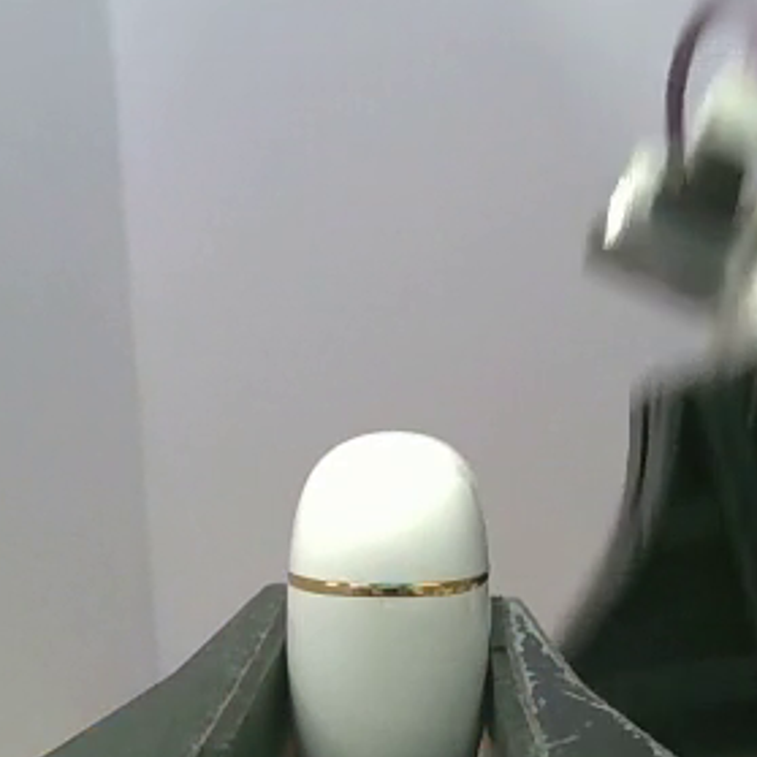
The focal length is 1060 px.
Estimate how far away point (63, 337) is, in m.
0.873
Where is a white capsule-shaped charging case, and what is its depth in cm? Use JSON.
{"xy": [389, 546], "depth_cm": 11.3}
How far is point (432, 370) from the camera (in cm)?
82.3
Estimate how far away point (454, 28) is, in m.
0.763
